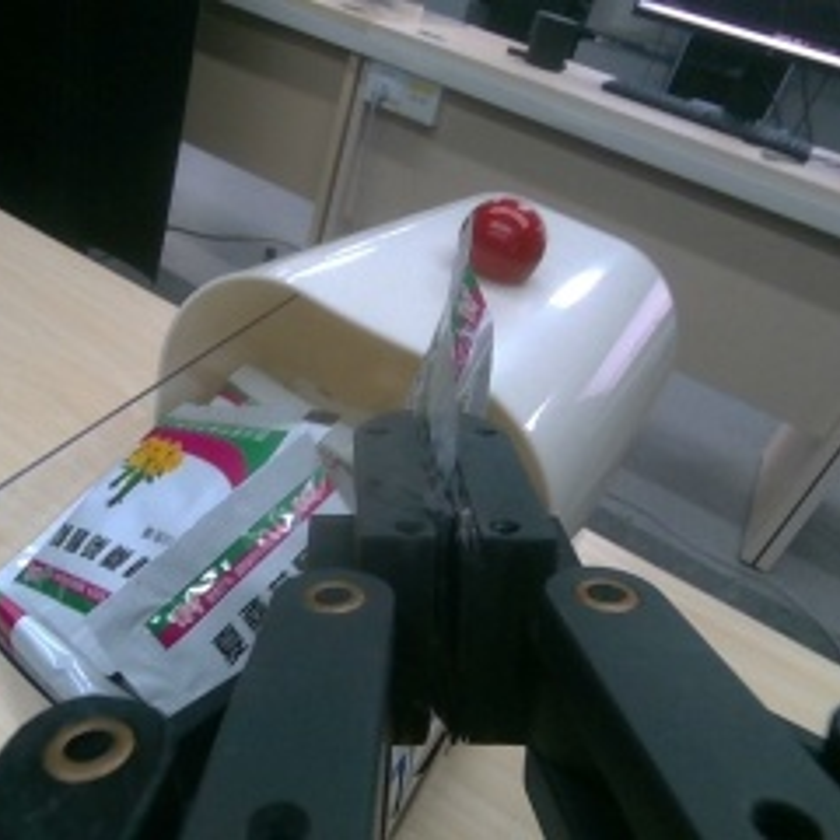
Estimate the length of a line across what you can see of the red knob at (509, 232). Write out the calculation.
Actual span ≈ 2.5 cm
Edge pixels: (509, 197), (509, 285)
Apparent span = 285 - 197 = 88 px
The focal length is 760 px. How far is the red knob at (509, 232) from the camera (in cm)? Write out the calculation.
Distance = focal length × actual span / apparent span = 760 × 2.5 / 88 = 21.6 cm
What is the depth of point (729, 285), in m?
1.40
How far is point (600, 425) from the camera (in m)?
0.21
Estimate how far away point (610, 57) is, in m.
2.16
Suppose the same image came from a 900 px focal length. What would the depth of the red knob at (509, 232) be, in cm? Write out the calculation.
Distance = focal length × actual span / apparent span = 900 × 2.5 / 88 = 25.6 cm
